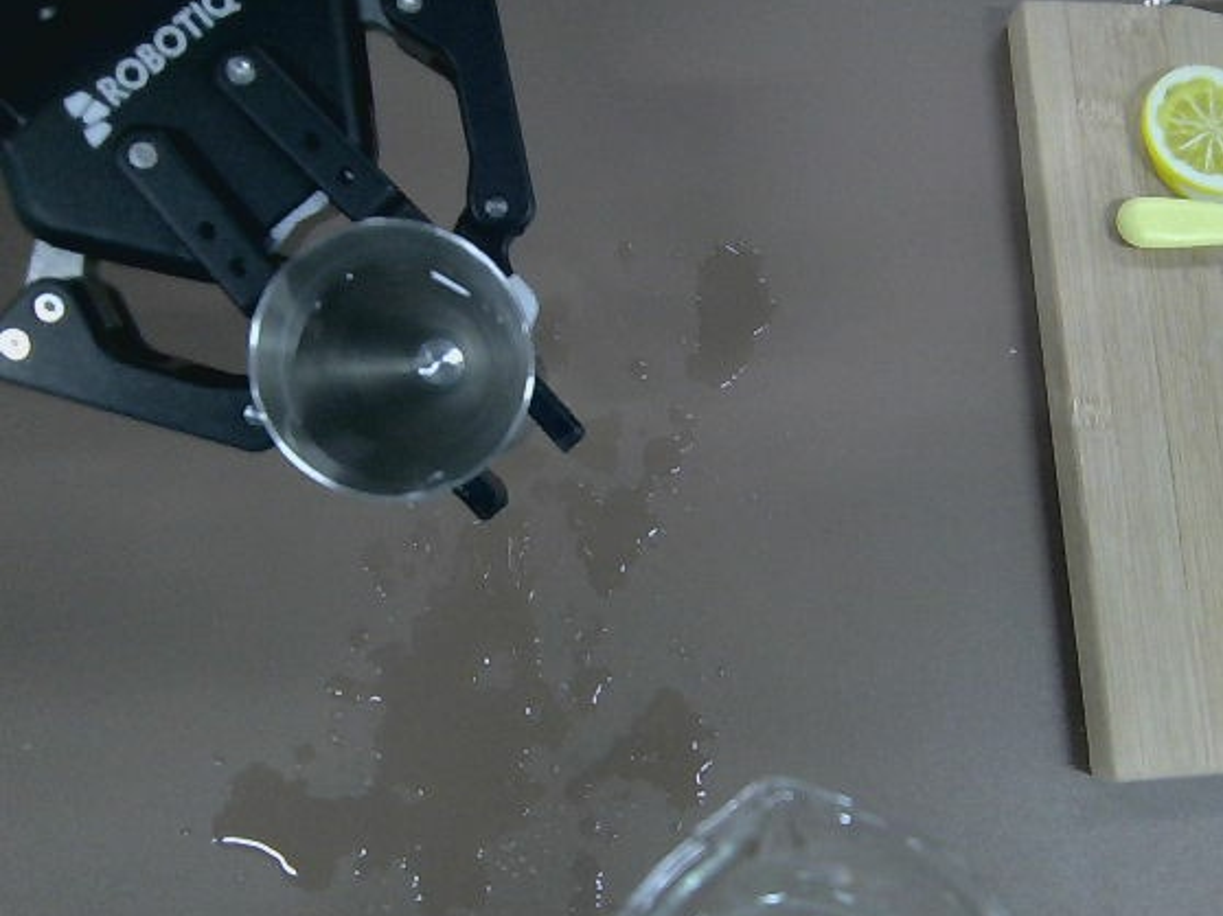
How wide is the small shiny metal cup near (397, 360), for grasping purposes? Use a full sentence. The real-world width of the small shiny metal cup near (397, 360) is close to 4.7cm.
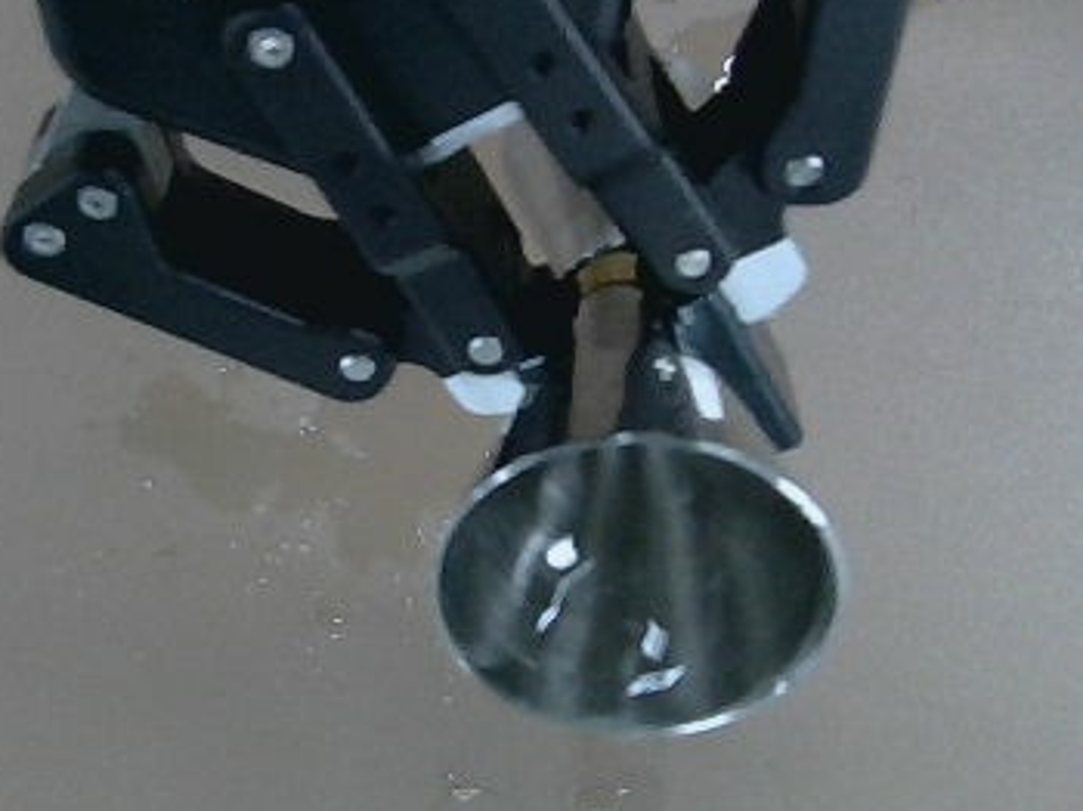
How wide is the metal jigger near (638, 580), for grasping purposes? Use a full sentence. The real-world width of the metal jigger near (638, 580) is close to 4.7cm.
